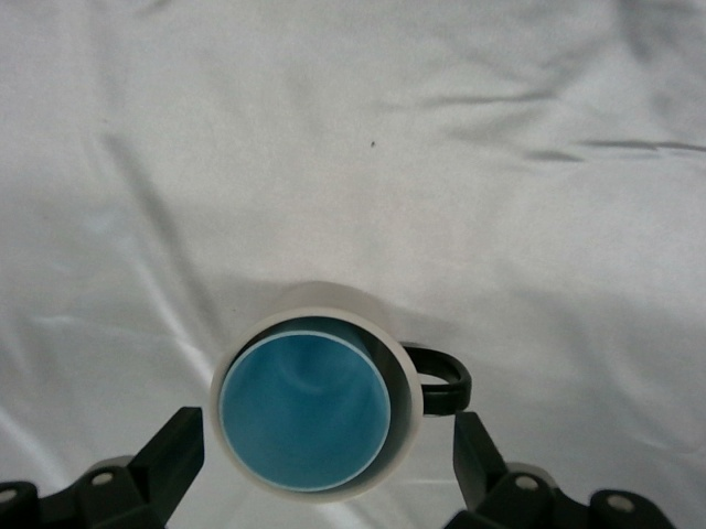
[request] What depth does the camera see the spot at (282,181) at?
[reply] 257 millimeters
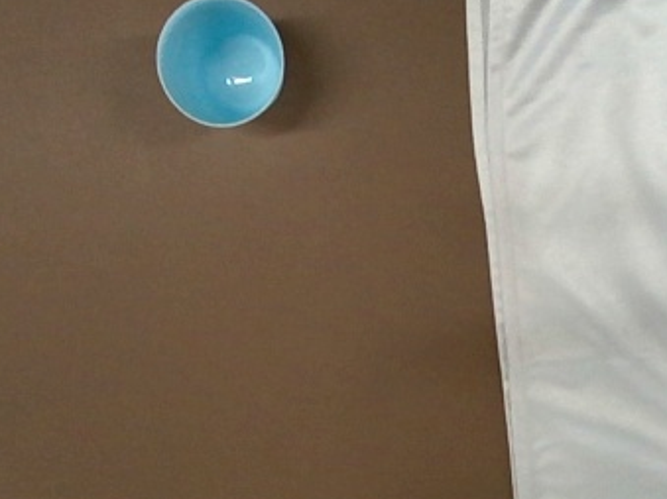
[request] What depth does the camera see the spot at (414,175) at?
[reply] 548 millimeters
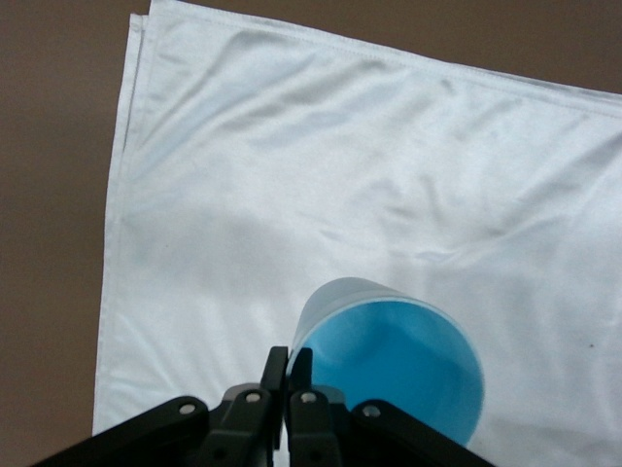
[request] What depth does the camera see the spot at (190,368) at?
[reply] 353 millimeters
